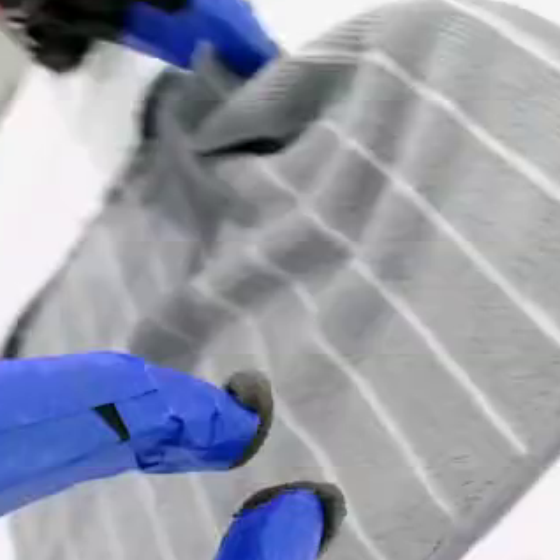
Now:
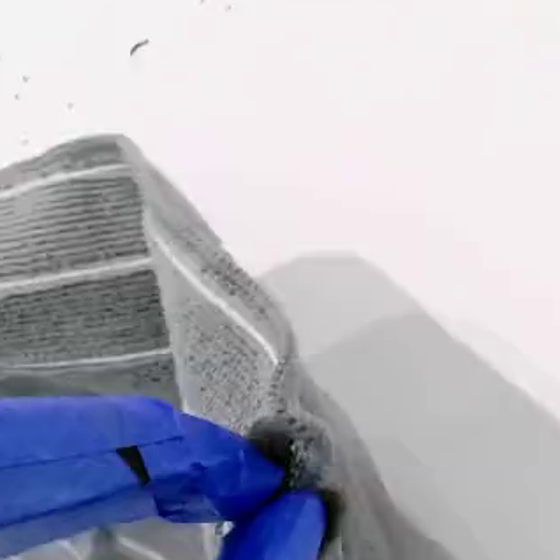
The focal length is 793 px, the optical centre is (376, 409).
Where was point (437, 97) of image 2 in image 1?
out of view
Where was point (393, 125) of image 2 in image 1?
out of view
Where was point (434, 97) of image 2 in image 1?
out of view
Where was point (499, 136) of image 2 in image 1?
out of view
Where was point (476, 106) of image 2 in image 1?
out of view
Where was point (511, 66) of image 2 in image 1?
out of view
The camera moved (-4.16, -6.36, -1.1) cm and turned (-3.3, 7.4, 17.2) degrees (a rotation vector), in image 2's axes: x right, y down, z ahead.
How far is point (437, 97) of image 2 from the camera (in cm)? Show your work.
Same point in image 1: out of view, so can't triangulate
Depth by eye: about 21.3 cm
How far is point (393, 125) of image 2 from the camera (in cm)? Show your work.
Same point in image 1: out of view, so can't triangulate
Depth by eye: about 22.2 cm
